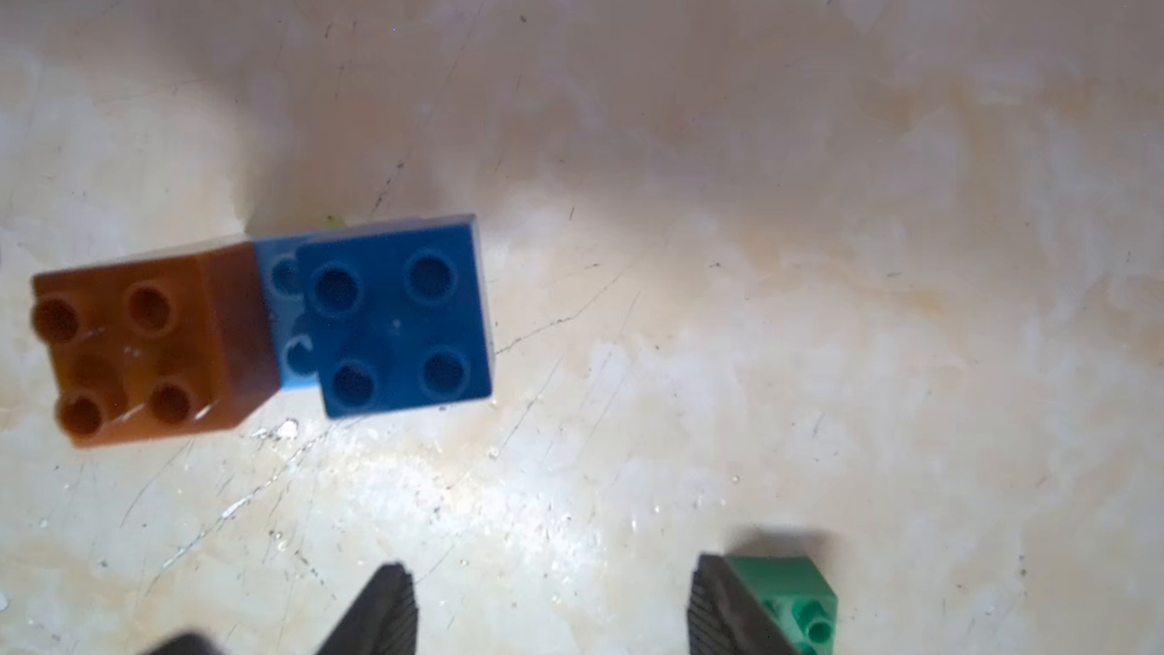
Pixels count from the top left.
Which direction would be a mistaken instruction for sliding from the orange brick at (155, 334) over to the dark blue square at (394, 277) in this image, right or left? -> Left.
Should the camera pan right to bring the dark blue square to the centre of the shot? -> No.
Would the lime green square brick at (787, 582) have a smaller row number than the dark blue square in an image array where row 0 is the top? -> No.
In a left-right mirrored copy of the photo, which side of the lime green square brick at (787, 582) is the orange brick at (155, 334) on, right or left? -> Right.
Starting from the centre of the picture, which direction leads away from the lime green square brick at (787, 582), right or left? -> Left.
